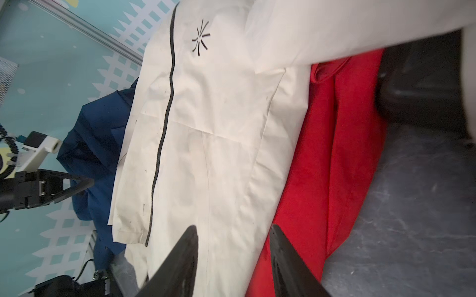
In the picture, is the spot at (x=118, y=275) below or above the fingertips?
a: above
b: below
b
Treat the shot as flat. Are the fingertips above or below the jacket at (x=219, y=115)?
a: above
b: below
b
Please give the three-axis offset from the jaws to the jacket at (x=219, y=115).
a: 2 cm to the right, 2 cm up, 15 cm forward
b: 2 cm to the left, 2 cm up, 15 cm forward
b
